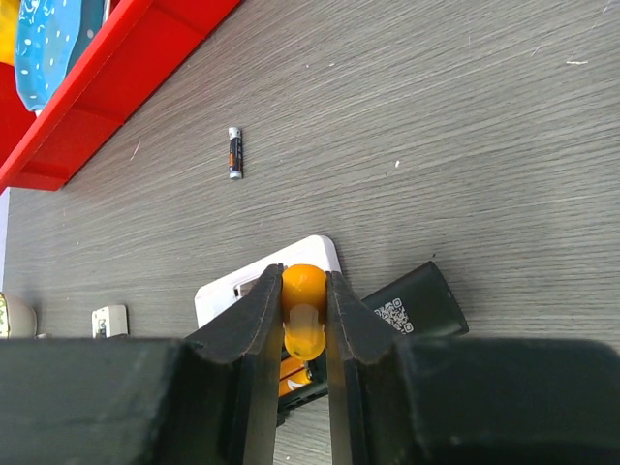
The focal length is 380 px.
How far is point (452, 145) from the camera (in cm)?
20.6
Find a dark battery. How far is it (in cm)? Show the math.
Location: (235, 162)
Edges: (235, 127), (235, 179)
Span in the image = 179 - 127 = 52 px
Physical span ~ 4.3 cm
Distance = focal length * physical span / span in the image = 380 * 4.3 / 52 = 31.4 cm
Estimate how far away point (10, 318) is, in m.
0.498
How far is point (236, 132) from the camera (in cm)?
30.3
